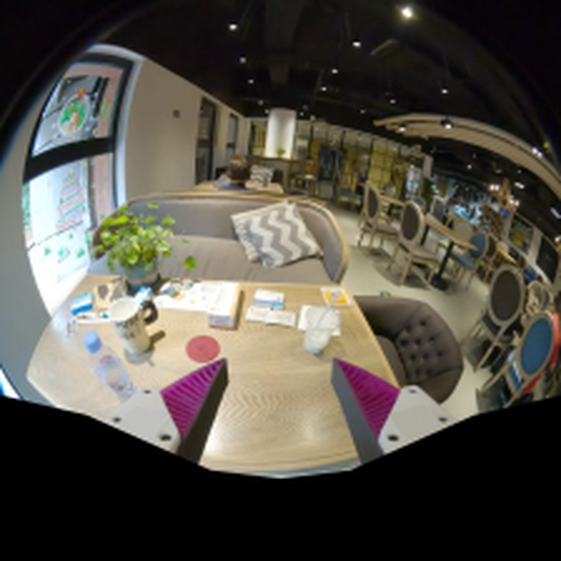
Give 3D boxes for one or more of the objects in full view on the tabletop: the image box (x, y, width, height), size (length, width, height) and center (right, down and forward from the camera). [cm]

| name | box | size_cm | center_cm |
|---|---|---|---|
| white box | [208, 283, 32, 45] | [15.0, 8.2, 5.4] | [-15.8, 7.6, 63.9] |

